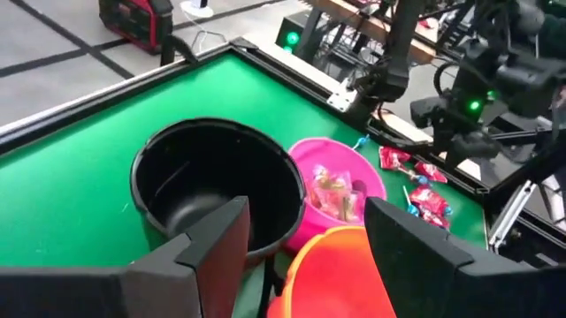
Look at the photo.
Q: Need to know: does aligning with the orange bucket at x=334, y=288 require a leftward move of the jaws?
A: No.
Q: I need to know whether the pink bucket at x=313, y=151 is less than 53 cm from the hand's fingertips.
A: Yes.
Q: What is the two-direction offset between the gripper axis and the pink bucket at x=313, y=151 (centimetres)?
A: Right: 3.1 cm, down: 7.5 cm.
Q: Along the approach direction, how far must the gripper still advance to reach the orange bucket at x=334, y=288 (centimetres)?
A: 18.0 cm.
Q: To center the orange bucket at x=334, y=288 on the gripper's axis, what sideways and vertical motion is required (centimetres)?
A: Right: 5.0 cm, down: 21.1 cm.
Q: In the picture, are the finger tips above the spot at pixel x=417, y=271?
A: Yes.
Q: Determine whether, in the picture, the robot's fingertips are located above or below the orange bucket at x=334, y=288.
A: Above.
